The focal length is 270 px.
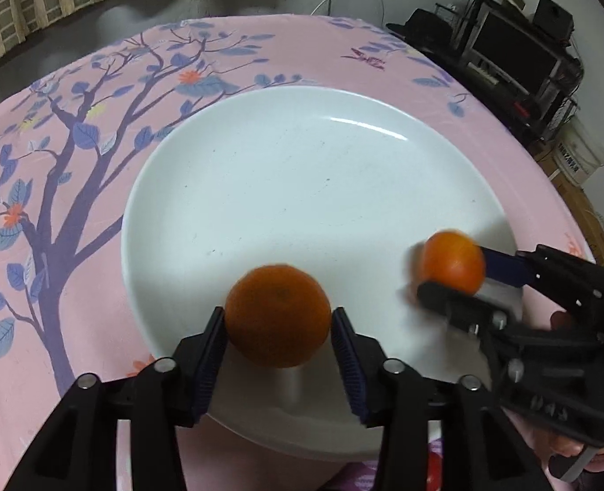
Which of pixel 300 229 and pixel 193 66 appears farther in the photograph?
pixel 193 66

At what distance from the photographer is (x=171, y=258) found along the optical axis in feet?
0.436

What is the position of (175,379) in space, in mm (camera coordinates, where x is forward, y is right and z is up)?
(66, -36, -39)

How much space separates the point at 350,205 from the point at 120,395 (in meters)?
0.166

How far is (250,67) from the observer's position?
0.264 meters

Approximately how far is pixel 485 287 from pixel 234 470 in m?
0.191

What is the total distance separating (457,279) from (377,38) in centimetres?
49.5

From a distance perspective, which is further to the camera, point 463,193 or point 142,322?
point 463,193

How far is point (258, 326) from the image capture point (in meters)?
0.096

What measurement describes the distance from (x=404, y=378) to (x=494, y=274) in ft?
0.375

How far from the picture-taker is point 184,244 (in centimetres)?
14.3

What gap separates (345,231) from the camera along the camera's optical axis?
17.0 centimetres

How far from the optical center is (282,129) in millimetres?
199

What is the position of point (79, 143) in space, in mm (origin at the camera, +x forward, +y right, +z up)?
(177, -206, 99)

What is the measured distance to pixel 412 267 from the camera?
0.544 feet

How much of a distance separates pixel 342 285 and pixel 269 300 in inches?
2.49

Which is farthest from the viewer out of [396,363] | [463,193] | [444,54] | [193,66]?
[444,54]

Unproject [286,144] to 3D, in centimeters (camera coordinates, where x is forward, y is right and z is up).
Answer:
(19.6, -1.1, 7.7)

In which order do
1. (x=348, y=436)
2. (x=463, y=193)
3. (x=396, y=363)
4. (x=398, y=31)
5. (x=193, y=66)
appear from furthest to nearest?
(x=398, y=31) → (x=193, y=66) → (x=463, y=193) → (x=348, y=436) → (x=396, y=363)

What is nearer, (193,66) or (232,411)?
(232,411)

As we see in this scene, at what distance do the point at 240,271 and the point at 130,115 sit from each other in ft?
0.652

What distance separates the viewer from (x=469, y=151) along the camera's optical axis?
9.72 inches

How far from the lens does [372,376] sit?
0.073 m
